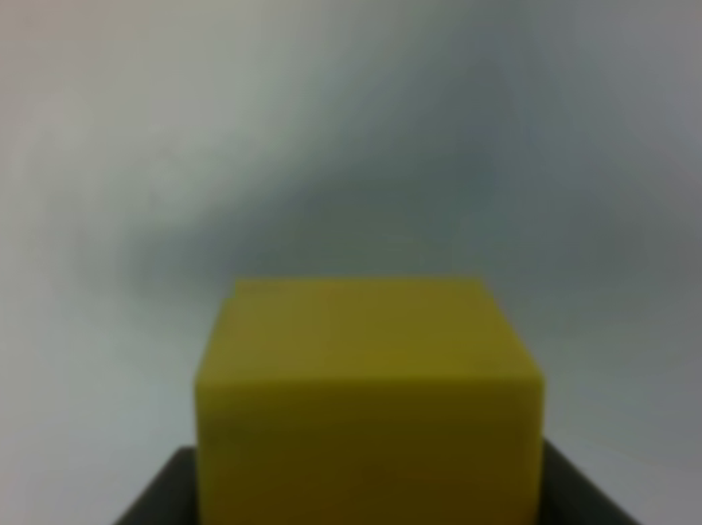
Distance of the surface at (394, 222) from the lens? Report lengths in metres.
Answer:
0.181 m
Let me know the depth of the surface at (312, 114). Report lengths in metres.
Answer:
0.177 m
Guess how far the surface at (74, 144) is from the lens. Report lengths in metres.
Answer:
0.177 m
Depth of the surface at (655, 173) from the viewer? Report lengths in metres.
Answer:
0.180 m
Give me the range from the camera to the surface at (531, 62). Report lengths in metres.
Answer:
0.175 m
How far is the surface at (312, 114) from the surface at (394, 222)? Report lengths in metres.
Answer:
0.030 m
